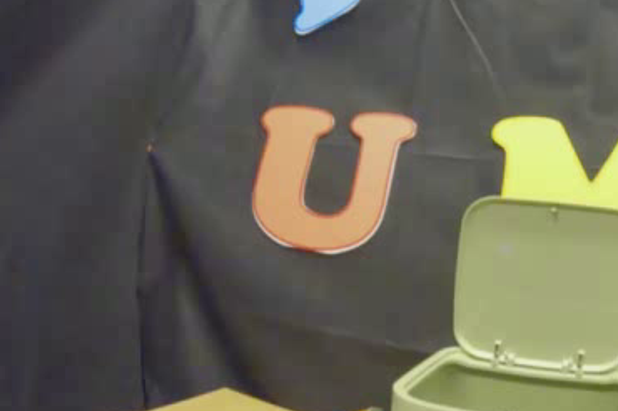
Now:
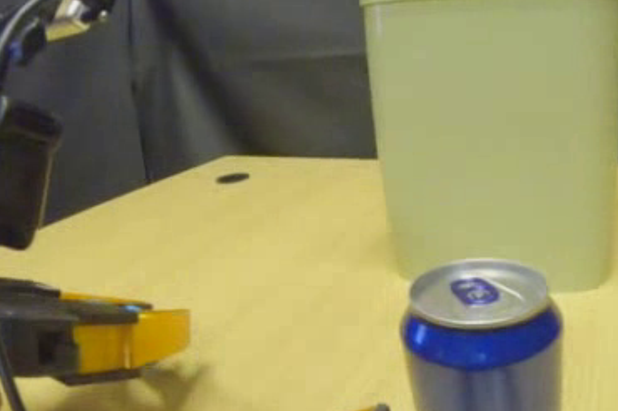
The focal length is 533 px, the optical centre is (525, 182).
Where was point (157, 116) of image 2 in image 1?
[159, 322]
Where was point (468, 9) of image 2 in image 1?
out of view
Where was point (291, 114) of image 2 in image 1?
[293, 374]
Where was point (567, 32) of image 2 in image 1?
out of view
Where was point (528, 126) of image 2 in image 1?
out of view
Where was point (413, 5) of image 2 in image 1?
out of view
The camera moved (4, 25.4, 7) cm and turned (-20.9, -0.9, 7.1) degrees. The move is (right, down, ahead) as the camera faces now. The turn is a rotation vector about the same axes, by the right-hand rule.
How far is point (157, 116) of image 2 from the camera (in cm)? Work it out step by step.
Match in image 1: (159, 322)
Lens distortion: too large to triangulate
Depth ≈ 89.2 cm
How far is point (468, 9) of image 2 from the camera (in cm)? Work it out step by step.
Match in image 1: out of view, so can't triangulate
Depth ≈ 34.7 cm
